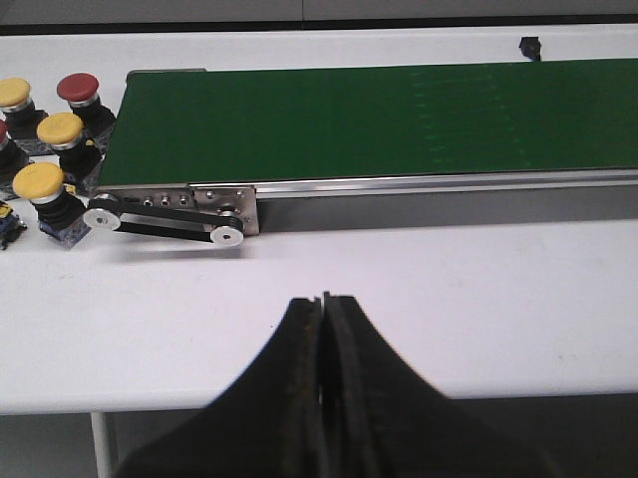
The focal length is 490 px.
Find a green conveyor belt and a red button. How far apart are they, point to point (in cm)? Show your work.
Green conveyor belt: at (224, 126), depth ≈ 44.1 cm
Red button: at (78, 87), depth ≈ 46.7 cm
Gap in the image plane ≈ 14.9 cm
Depth gap = 46.7 − 44.1 = 2.6 cm
Straight-line distance = √(gap in the image plane² + depth gap²) = √(14.9² + 2.6²) = 15.1 cm
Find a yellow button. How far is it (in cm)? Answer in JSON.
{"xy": [38, 181], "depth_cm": 39.6}
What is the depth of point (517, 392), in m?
0.370
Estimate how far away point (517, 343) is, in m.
0.391
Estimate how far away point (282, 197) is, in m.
0.415
